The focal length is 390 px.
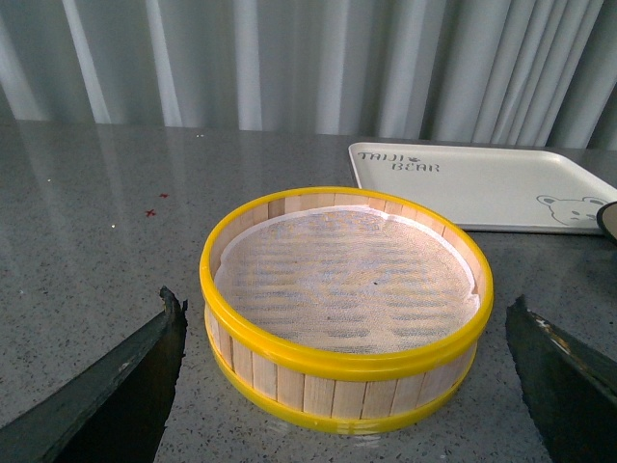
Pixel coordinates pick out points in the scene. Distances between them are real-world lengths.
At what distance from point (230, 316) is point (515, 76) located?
0.690 metres

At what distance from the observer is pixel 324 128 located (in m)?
0.756

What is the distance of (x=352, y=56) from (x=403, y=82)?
0.104m

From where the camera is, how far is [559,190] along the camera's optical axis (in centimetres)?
57.7

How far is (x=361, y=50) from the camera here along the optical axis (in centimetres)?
67.0

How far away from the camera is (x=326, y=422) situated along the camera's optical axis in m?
0.232

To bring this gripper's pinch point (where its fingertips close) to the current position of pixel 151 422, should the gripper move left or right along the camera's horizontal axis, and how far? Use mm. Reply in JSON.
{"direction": "left", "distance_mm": 42}

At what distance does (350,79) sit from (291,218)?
0.418 m

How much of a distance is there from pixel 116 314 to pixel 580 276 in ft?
1.484

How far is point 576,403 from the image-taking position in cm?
7.7

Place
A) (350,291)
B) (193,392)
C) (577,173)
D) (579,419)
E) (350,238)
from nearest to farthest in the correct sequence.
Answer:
1. (579,419)
2. (193,392)
3. (350,291)
4. (350,238)
5. (577,173)

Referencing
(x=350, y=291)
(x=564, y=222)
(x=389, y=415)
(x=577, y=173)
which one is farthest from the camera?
(x=577, y=173)

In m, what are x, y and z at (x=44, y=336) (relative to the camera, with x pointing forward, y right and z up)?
(0.295, -0.204, -0.076)

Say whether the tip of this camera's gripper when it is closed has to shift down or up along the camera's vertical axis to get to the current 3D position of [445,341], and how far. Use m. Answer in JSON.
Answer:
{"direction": "down", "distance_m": 0.039}

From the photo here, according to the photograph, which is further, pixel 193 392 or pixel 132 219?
pixel 132 219

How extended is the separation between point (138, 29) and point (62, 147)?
0.807 feet

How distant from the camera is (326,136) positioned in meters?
0.736

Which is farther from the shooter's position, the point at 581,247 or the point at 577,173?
the point at 577,173

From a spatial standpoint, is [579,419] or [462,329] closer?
[579,419]

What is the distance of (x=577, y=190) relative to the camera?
22.82 inches

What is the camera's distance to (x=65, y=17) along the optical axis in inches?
26.22

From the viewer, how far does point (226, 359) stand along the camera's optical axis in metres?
0.260

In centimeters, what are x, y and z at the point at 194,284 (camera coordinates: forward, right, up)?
(35.5, -10.5, -4.3)

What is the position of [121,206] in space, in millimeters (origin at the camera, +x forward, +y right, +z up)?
(470, -228, 38)

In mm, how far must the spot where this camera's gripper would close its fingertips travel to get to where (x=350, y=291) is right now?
218

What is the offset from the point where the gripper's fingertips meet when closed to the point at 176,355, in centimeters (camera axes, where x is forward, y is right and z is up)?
(-1.0, -4.0, -0.7)

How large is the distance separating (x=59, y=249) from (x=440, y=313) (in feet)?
1.220
